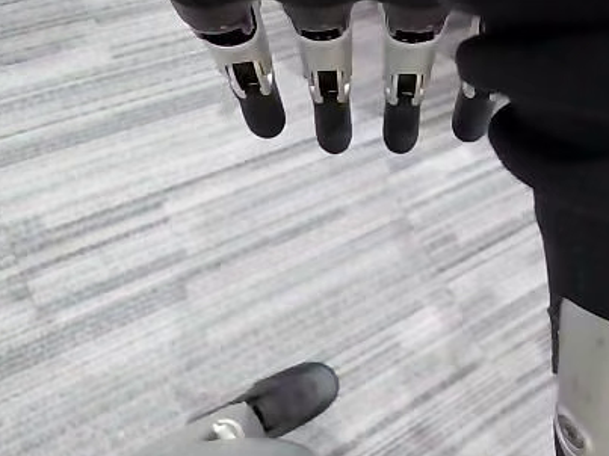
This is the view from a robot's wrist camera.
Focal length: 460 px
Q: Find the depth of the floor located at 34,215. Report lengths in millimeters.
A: 590 mm
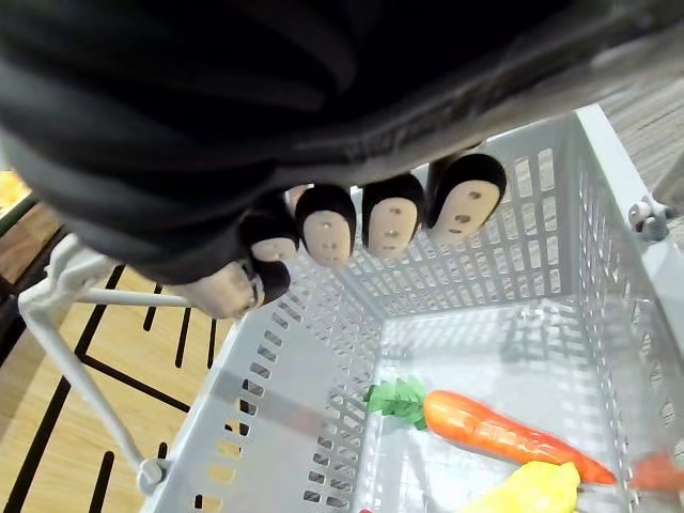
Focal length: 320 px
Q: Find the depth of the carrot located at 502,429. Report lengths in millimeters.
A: 260 mm
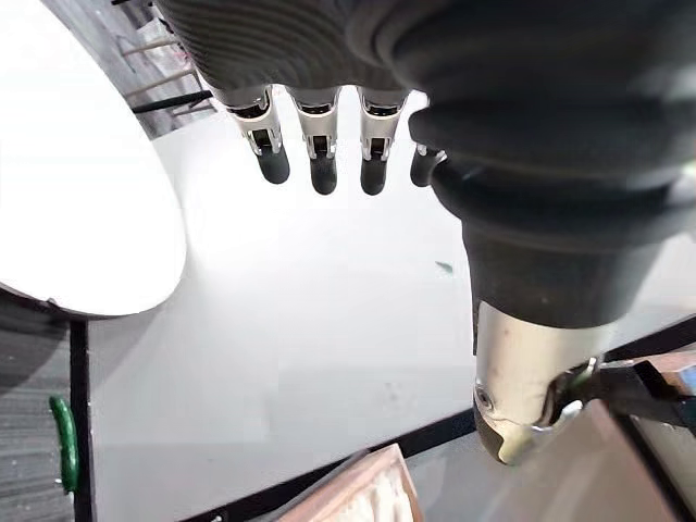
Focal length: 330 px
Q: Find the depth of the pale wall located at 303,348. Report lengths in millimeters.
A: 572 mm
